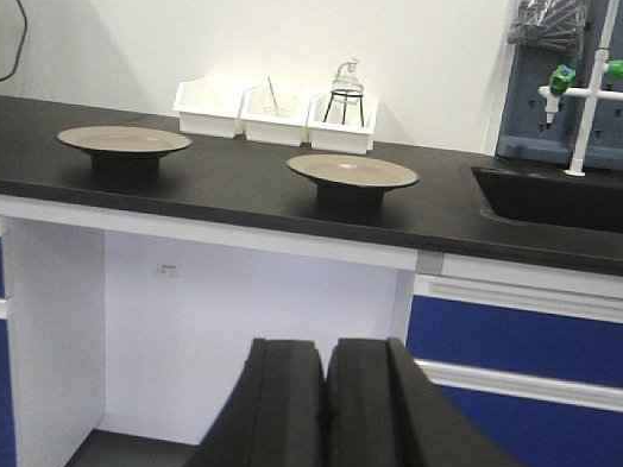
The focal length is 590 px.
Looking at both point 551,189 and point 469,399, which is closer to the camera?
point 469,399

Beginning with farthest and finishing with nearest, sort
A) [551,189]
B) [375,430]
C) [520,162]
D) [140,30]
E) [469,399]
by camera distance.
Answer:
[140,30] > [520,162] > [551,189] > [469,399] > [375,430]

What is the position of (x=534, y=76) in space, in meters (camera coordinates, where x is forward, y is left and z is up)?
(1.443, -0.551, 0.389)

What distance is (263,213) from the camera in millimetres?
888

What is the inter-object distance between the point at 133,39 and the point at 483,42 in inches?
36.09

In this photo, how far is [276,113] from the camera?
150.7 cm

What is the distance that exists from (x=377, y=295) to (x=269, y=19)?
0.770m

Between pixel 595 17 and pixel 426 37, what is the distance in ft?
1.290

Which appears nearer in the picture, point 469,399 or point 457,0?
point 469,399

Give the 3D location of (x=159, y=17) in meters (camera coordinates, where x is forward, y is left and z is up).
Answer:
(1.566, 0.399, 0.572)

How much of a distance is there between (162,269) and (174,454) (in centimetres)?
48.8

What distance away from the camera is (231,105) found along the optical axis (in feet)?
5.273

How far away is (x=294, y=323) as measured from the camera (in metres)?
1.362

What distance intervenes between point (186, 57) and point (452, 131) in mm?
738

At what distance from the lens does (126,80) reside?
1.632m

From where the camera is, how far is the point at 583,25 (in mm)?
1351

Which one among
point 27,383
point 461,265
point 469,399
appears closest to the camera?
point 461,265

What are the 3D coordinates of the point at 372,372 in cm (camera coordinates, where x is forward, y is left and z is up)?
(10.2, -1.1, -2.4)

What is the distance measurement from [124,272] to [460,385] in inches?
32.17

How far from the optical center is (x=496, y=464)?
0.074 meters

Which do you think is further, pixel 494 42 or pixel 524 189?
pixel 494 42

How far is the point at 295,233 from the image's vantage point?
0.888 meters

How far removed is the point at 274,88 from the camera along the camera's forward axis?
156.8cm
